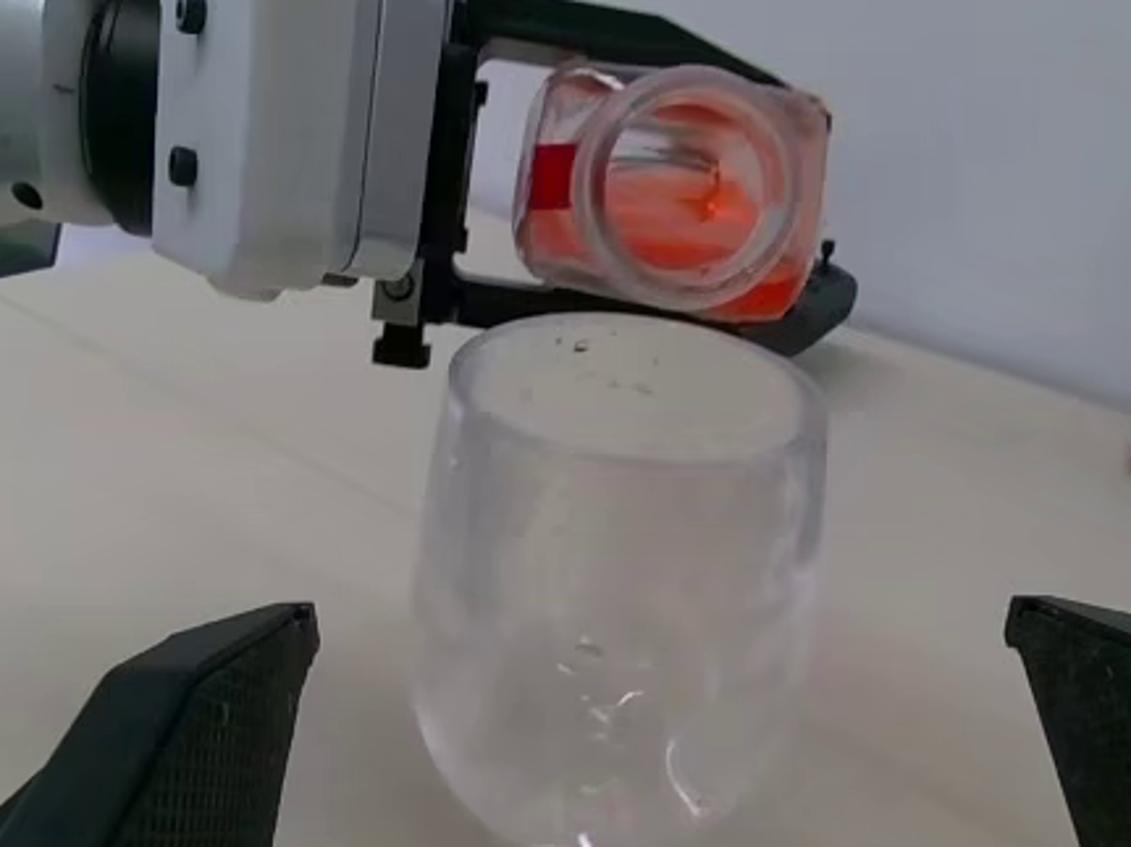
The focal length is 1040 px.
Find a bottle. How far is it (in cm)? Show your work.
Pixel: (694, 177)
Edge pixels: (522, 155), (820, 215)
Apparent span = sqrt((820 - 522)^2 + (215 - 155)^2) = 304 px
Real span ≈ 5.5 cm
Distance = focal length * real span / apparent span = 1040 * 5.5 / 304 = 18.8 cm
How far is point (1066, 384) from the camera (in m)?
0.645
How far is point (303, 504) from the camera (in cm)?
45.2
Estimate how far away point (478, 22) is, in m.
0.181
